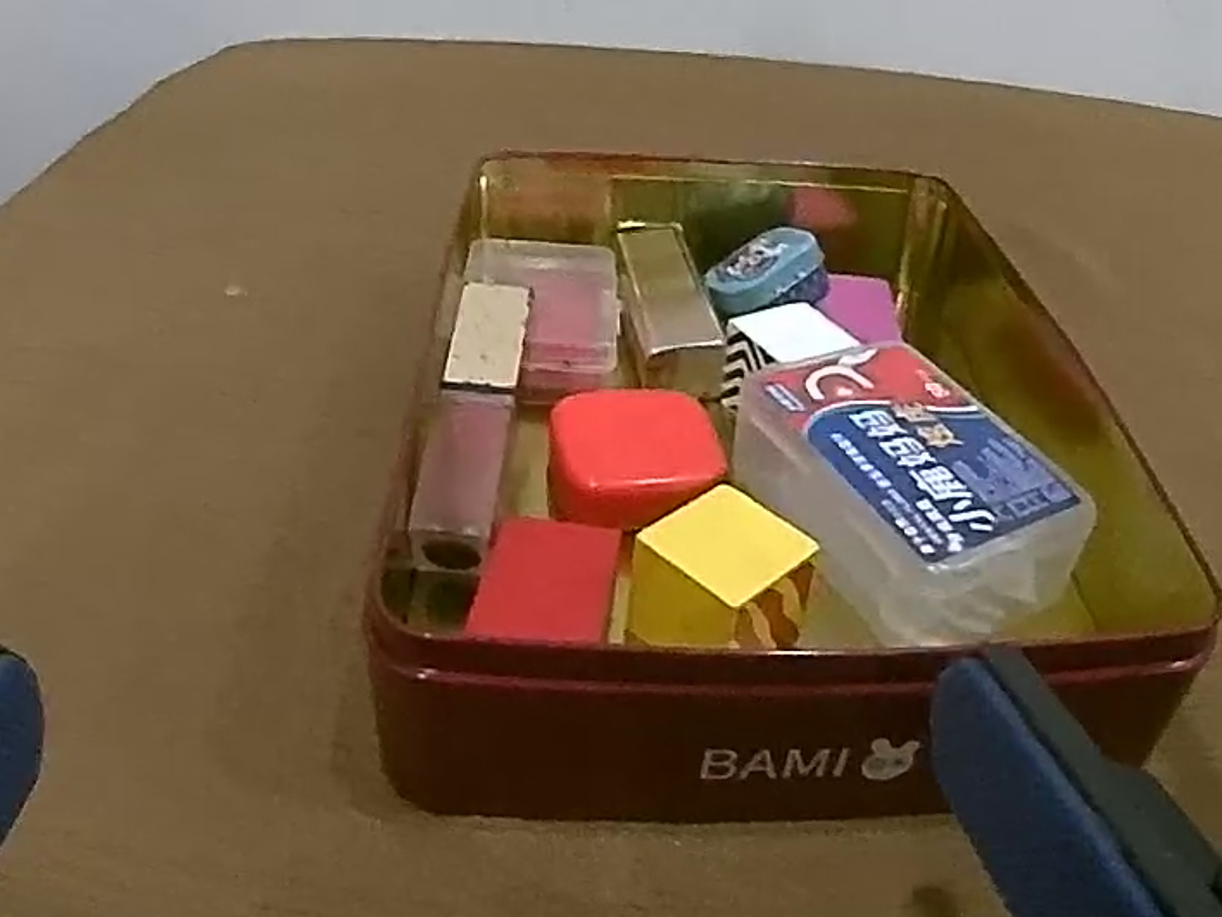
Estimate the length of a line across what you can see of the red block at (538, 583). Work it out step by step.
Physical size ≈ 2.9 cm
Edge pixels: (483, 574), (612, 595)
Size in the image = √((612 − 483)² + (595 − 574)²) = 131 px
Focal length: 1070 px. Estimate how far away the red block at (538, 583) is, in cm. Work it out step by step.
Distance = focal length × physical size ÷ size in the image = 1070 × 2.9 ÷ 131 = 23.7 cm
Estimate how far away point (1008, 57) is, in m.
0.614
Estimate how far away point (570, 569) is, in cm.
24.0
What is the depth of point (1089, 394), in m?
0.248
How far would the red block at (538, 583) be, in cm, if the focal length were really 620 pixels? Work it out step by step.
Distance = focal length × physical size ÷ size in the image = 620 × 2.9 ÷ 131 = 13.7 cm
